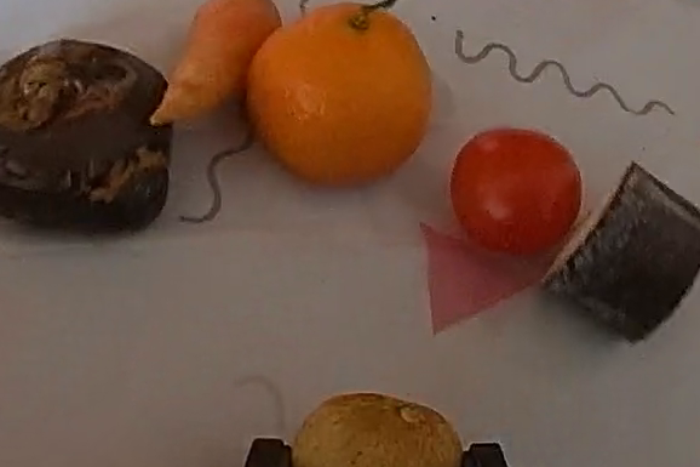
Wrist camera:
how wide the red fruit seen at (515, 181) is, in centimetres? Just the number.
2.8

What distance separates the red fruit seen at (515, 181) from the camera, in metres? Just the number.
0.153

